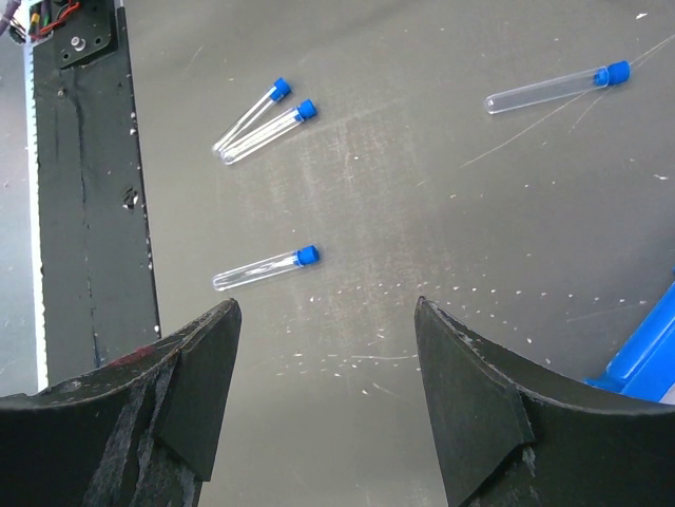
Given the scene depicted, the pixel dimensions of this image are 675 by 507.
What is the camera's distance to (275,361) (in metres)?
0.303

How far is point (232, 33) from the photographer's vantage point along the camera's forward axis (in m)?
0.369

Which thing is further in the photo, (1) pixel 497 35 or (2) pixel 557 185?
(1) pixel 497 35

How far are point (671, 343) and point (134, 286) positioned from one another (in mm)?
358

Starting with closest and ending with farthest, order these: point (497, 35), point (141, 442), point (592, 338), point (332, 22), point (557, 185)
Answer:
point (141, 442)
point (592, 338)
point (557, 185)
point (497, 35)
point (332, 22)

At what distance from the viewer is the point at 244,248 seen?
1.073ft

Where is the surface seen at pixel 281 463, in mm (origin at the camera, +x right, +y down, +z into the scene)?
(-40, 145, 289)

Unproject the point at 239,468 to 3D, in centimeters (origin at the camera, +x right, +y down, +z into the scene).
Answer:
(-7.0, 15.3, 29.7)

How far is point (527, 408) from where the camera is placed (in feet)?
0.215

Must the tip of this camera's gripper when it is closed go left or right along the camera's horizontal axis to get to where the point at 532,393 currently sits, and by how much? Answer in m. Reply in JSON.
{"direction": "right", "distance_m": 0.038}

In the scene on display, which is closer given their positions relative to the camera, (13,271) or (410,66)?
(410,66)

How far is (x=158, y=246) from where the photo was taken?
0.351 metres

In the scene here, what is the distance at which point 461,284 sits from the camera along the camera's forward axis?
0.276 m

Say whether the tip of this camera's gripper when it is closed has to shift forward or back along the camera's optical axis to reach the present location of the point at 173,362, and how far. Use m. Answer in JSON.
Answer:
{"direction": "back", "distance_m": 0.058}

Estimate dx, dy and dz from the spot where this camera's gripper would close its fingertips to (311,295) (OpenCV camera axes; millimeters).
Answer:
(-15, 8, 155)

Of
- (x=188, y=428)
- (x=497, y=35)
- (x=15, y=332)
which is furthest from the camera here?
(x=15, y=332)

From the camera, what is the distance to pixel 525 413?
2.59 inches

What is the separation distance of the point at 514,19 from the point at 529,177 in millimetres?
121

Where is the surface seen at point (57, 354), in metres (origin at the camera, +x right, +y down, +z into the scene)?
(-0.244, 0.085, 0.356)

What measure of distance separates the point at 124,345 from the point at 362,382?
0.202m

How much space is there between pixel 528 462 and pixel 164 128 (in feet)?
1.278

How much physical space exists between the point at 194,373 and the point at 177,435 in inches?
0.61

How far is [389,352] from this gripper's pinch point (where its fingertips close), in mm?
145

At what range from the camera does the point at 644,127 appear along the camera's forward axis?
260 mm

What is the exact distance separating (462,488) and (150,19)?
470 mm

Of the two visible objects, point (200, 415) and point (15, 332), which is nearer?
point (200, 415)

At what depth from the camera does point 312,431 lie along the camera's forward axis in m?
0.287
